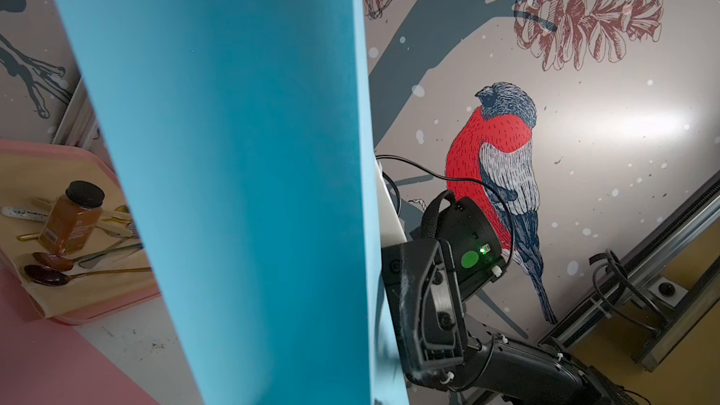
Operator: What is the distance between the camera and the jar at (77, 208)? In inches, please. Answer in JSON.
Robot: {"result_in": 18.6}
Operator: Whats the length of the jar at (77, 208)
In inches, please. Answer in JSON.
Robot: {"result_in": 4.5}
